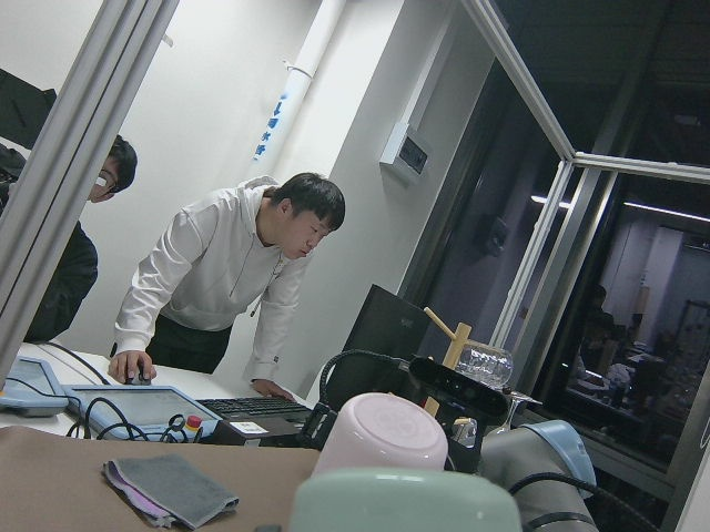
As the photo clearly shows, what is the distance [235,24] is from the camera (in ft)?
8.148

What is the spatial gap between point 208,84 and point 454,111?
146.2 cm

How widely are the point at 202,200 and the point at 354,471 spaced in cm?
151.7

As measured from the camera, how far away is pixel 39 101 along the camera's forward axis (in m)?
1.000

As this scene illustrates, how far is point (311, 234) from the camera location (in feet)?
4.900

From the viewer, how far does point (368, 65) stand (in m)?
2.521

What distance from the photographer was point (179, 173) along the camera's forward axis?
2452 millimetres

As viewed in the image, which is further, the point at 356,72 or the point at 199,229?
the point at 356,72

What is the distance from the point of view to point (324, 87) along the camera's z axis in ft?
8.566

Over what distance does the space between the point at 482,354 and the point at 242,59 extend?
83.51 inches

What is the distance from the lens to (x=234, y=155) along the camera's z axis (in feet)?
8.692

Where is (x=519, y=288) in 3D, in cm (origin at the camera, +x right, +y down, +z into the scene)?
(45.6, 5.7, 142.6)

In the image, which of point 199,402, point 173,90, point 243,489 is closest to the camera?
point 243,489

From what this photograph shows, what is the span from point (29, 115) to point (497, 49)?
0.934 meters

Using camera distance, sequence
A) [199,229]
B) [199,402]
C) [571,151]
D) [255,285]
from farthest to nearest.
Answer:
[255,285] > [199,229] > [571,151] > [199,402]

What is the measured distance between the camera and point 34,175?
0.521 meters

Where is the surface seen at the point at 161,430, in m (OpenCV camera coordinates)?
(-0.356, 0.299, 0.947)

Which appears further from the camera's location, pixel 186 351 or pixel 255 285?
pixel 186 351

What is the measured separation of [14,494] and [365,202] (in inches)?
90.99

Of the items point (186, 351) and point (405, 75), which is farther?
point (405, 75)

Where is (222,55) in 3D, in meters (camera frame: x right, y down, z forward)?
(-0.636, -1.019, 2.469)

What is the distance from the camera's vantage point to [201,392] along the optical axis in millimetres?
1350

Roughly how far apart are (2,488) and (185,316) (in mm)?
1291
